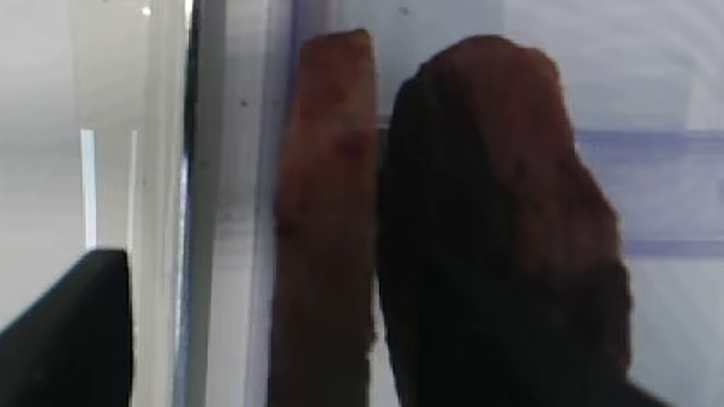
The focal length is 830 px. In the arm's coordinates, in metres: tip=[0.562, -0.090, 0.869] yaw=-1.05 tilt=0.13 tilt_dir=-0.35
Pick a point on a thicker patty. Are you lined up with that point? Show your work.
Thicker patty: at (496, 160)
Where the gripper would land: (272, 294)
Error right in the picture ≈ 0.033 m
Error up in the picture ≈ 0.020 m
Picture right, in the arm's axes = (cos(yaw), sin(yaw)) = (cos(-1.05), sin(-1.05)) = (0.498, -0.867)
Picture up, in the arm's axes = (-sin(yaw), cos(yaw)) = (0.867, 0.498)
Move = error right × picture right + error up × picture up = 0.033 × (0.498, -0.867) + 0.020 × (0.867, 0.498) = (0.034, -0.019) m
New position = tip + move = (0.562, -0.090) + (0.034, -0.019) = (0.596, -0.109) m
Distance to move = √(0.034² + (-0.019)²) = 0.039 m
Lined up (within 0.02 m)? 0.039 ≥ 0.02, so no
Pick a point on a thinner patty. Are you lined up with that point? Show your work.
Thinner patty: at (316, 296)
Where the gripper would land: (272, 294)
Error right in the picture ≈ 0.006 m
Error up in the picture ≈ 0.000 m
Picture right, in the arm's axes = (cos(yaw), sin(yaw)) = (cos(-1.05), sin(-1.05)) = (0.498, -0.867)
Picture up, in the arm's axes = (-sin(yaw), cos(yaw)) = (0.867, 0.498)
Move = error right × picture right + error up × picture up = 0.006 × (0.498, -0.867) + 0.000 × (0.867, 0.498) = (0.003, -0.005) m
New position = tip + move = (0.562, -0.090) + (0.003, -0.005) = (0.565, -0.095) m
Distance to move = √(0.003² + (-0.005)²) = 0.006 m
Lined up (within 0.02 m)? 0.006 < 0.02, so yes
